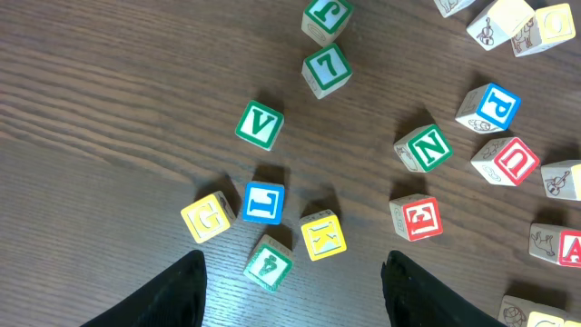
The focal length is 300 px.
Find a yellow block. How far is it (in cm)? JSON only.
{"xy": [321, 231], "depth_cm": 23.3}
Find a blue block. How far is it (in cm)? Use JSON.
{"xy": [265, 194], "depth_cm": 23.2}
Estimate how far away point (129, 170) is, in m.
0.259
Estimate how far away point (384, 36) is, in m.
0.268
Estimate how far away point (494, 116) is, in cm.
23.9
